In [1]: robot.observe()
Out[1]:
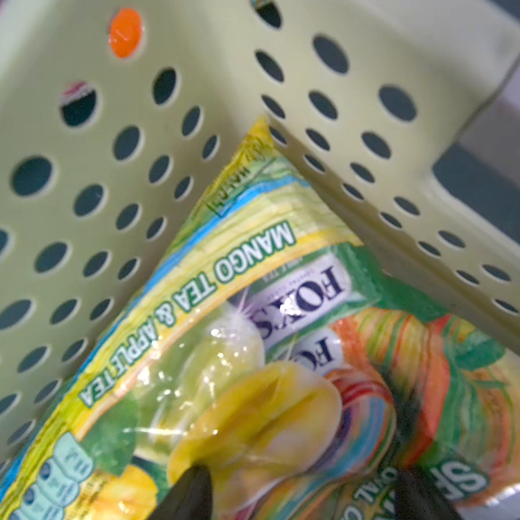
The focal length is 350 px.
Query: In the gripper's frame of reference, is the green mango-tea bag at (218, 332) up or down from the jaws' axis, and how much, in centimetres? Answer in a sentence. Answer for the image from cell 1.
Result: In the tool frame, the up-or-down offset from the tool line to the green mango-tea bag at (218, 332) is 3.2cm up.
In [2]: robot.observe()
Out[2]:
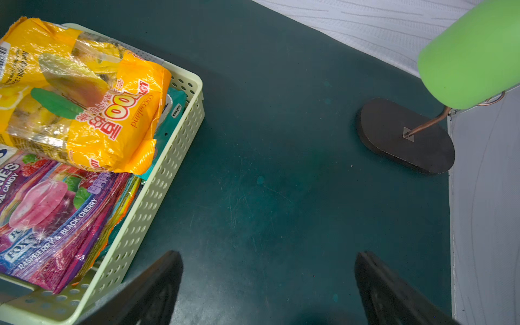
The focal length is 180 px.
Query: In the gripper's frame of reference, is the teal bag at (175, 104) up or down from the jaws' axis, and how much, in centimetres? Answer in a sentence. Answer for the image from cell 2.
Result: In the eye-in-hand camera, the up/down gap between the gripper's aim and the teal bag at (175, 104) is 3.3cm up.
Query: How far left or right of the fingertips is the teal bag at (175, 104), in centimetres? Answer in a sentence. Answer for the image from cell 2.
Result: The side-to-side move that centers the gripper on the teal bag at (175, 104) is 14.3cm left.
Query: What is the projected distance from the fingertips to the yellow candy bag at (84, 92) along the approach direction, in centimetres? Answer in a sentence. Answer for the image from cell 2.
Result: The fingertips would draw even with the yellow candy bag at (84, 92) after a forward move of 15.1cm.
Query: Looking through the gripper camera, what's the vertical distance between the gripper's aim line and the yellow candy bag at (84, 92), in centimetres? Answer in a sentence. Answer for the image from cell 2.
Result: Seen from the wrist camera, the yellow candy bag at (84, 92) sits off the gripper axis vertically, at 5.8cm up.
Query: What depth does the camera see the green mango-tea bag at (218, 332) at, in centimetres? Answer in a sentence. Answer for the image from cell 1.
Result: The green mango-tea bag at (218, 332) sits 10.2cm from the camera.
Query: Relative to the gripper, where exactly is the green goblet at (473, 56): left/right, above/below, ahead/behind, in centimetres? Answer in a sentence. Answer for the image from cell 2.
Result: In gripper coordinates, the offset from the fingertips to the green goblet at (473, 56) is 19.8cm right, 9.2cm up and 13.6cm forward.
